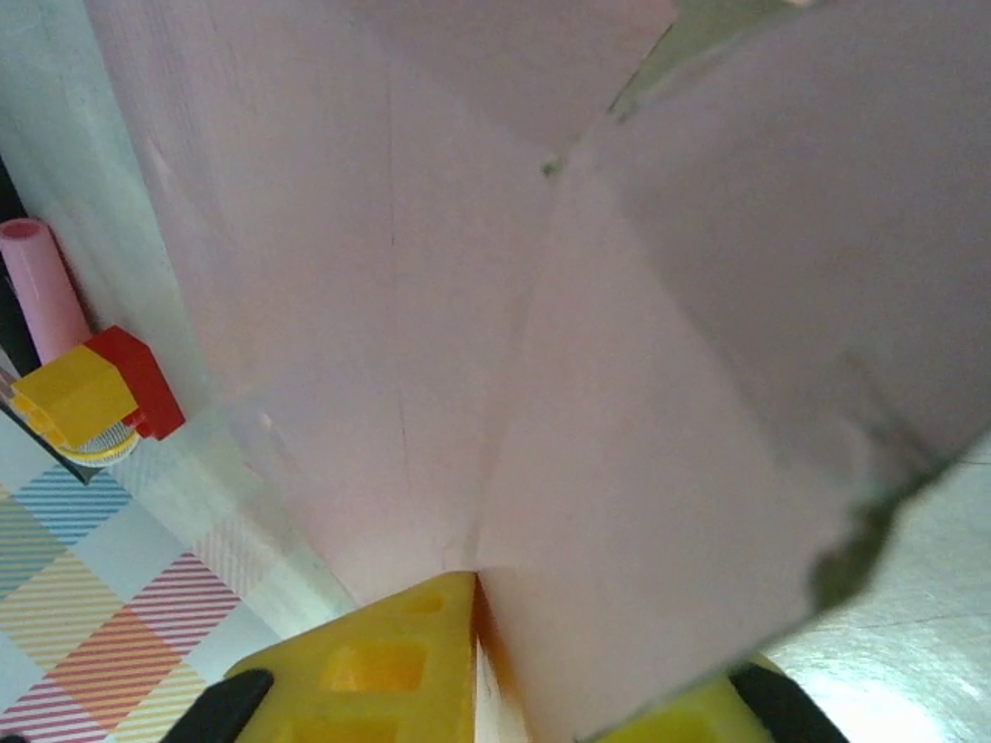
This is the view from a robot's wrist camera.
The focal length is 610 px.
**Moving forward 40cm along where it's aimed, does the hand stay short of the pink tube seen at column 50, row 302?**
no

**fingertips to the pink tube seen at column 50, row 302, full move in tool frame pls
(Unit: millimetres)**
left 234mm, then down 35mm, then forward 234mm

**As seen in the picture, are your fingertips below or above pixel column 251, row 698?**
above

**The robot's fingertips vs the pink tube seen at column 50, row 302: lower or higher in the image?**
lower

